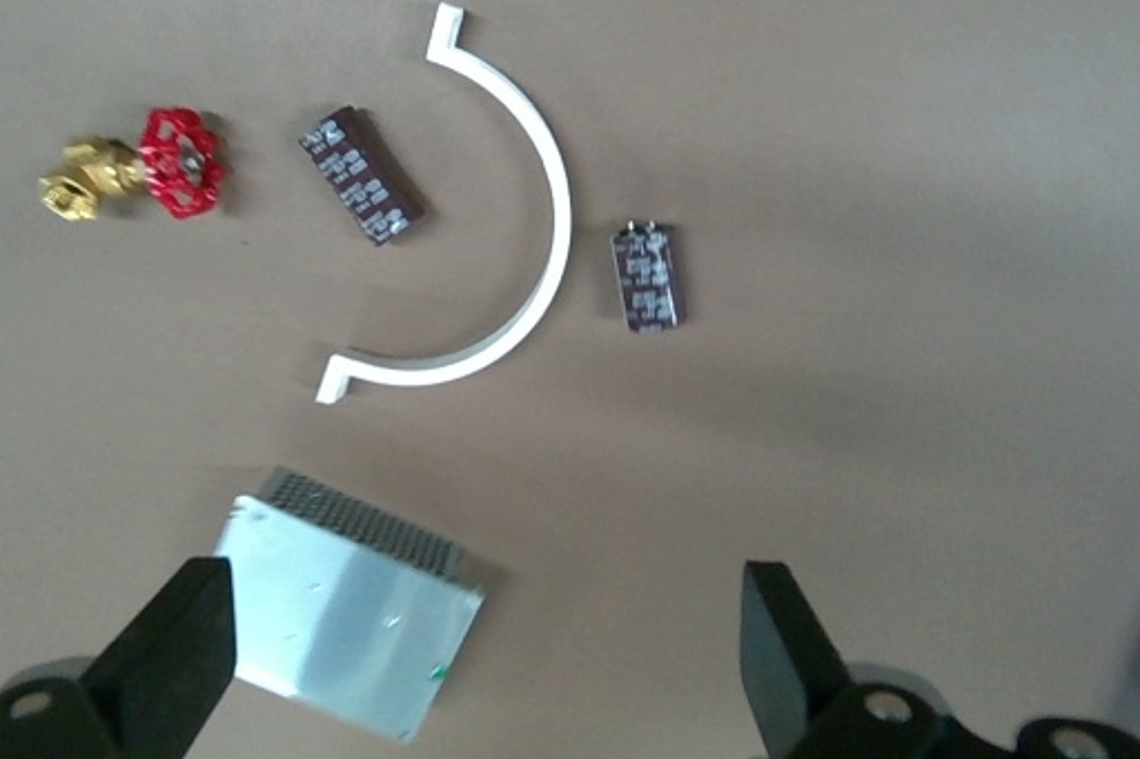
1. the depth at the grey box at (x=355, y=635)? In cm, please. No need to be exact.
43 cm.
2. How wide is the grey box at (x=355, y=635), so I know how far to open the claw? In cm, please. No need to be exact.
Roughly 13 cm.
